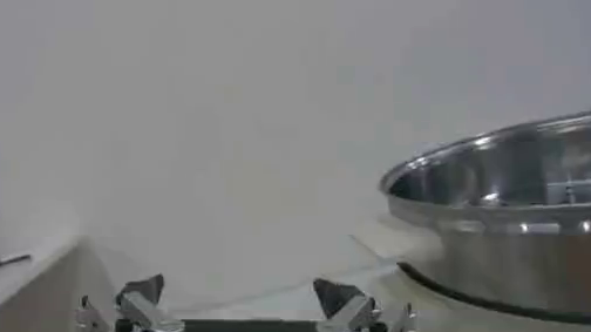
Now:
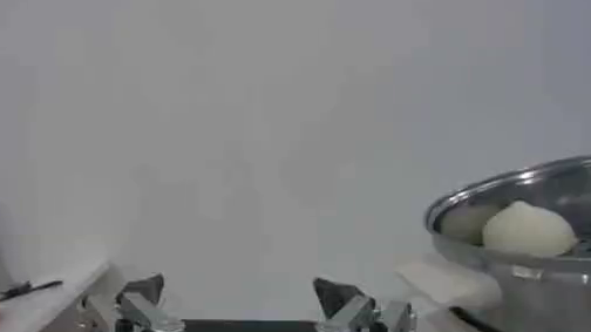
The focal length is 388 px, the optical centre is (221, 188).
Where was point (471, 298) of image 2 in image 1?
[416, 253]
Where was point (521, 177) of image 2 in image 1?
[477, 143]
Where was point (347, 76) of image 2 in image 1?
[317, 46]
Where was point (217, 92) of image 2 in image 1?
[186, 62]
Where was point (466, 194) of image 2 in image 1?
[424, 159]
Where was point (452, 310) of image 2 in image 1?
[400, 267]
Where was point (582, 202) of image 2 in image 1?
[534, 166]
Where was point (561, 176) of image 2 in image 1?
[515, 141]
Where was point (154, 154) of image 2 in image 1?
[123, 126]
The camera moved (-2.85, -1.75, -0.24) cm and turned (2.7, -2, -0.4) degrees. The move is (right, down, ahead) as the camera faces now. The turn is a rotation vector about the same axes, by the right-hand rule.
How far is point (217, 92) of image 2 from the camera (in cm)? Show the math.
Same point in image 1: (186, 62)
Lens distortion: small
Corrected for the turn = (186, 62) rotated by (-2.7, 2, 0.4) degrees = (201, 82)
Parallax in x = 201 − 217 = -16 px
Pixels from centre = 201 − 221 = -20 px
Depth = (focal length × move right − pixels from centre × move ahead) ÷ parallax = (388 × (-2.85) − (-20) × (-0.24)) ÷ (-16) = (-1105.8 − 4.8) ÷ (-16) = -1110.6 ÷ (-16) = 69.4 cm
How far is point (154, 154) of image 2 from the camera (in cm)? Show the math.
Same point in image 1: (123, 126)
Lens distortion: small
Corrected for the turn = (123, 126) rotated by (-2.7, 2, 0.4) degrees = (138, 144)
Parallax in x = 138 − 154 = -16 px
Pixels from centre = 138 − 221 = -83 px
Depth = (focal length × move right − pixels from centre × move ahead) ÷ parallax = (388 × (-2.85) − (-83) × (-0.24)) ÷ (-16) = (-1105.8 − 19.92) ÷ (-16) = -1125.72 ÷ (-16) = 70.4 cm
